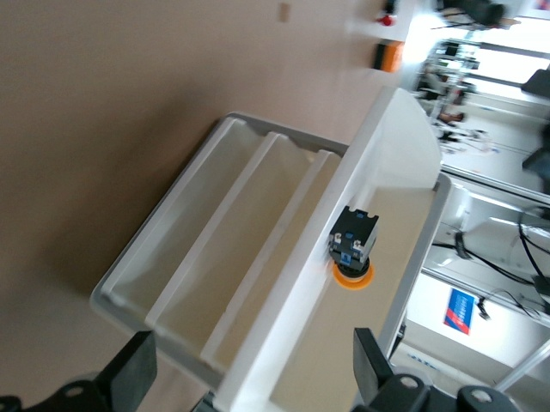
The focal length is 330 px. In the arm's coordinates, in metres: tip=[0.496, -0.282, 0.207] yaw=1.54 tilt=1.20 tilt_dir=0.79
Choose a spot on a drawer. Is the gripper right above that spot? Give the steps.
Drawer: pixel (404, 215)
Where the gripper would land: left of the image
Gap right in the image ≈ 0.227 m
Gap up in the image ≈ -0.100 m
Image right, in the arm's axes = (cos(yaw), sin(yaw)) = (cos(1.54), sin(1.54)) = (0.031, 1.000)
Image up, in the arm's axes = (-sin(yaw), cos(yaw)) = (-1.000, 0.031)
Move = gap right × image right + gap up × image up = 0.227 × (0.031, 1.000) + (-0.100) × (-1.000, 0.031) = (0.107, 0.224) m
Goal = tip + move = (0.496, -0.282) + (0.107, 0.224) = (0.603, -0.058) m
Distance to move = √(0.107² + 0.224²) = 0.248 m
Lined up (within 0.02 m)? 0.248 ≥ 0.02, so no
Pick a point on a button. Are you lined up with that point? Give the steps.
Button: pixel (353, 246)
Where the gripper would land: left of the image
Gap right in the image ≈ 0.118 m
Gap up in the image ≈ -0.049 m
Image right, in the arm's axes = (cos(yaw), sin(yaw)) = (cos(1.54), sin(1.54)) = (0.031, 1.000)
Image up, in the arm's axes = (-sin(yaw), cos(yaw)) = (-1.000, 0.031)
Move = gap right × image right + gap up × image up = 0.118 × (0.031, 1.000) + (-0.049) × (-1.000, 0.031) = (0.053, 0.116) m
Goal = tip + move = (0.496, -0.282) + (0.053, 0.116) = (0.549, -0.166) m
Distance to move = √(0.053² + 0.116²) = 0.128 m
Lined up (within 0.02 m)? 0.128 ≥ 0.02, so no
